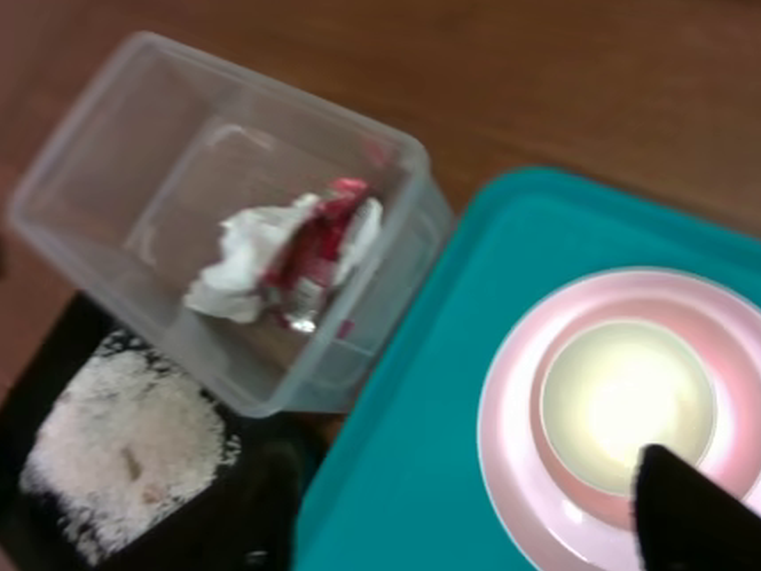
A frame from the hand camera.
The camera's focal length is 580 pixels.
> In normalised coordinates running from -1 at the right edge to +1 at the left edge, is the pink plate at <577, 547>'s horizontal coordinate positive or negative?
Negative
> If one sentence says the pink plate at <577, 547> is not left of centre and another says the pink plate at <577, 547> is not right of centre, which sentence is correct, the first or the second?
The first
